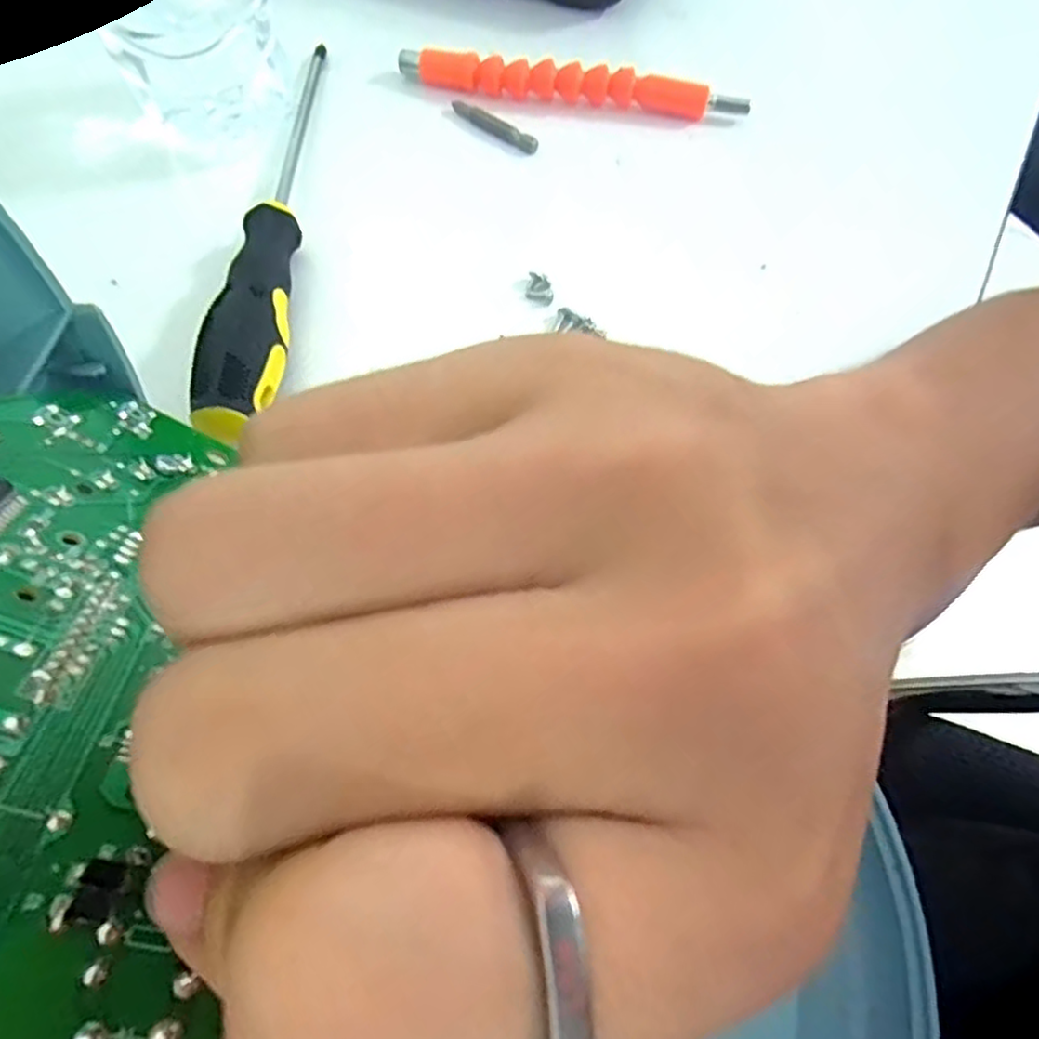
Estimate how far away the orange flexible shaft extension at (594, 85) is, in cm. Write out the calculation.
Edge pixels: (398, 65), (750, 106)
Actual size: about 17.1 cm
Apparent size = sqrt((750 - 398)^2 + (106 - 65)^2) = 354 px
Focal length: about 660 px
Distance from the camera = focal length * actual size / apparent size = 660 * 17.1 / 354 = 31.9 cm
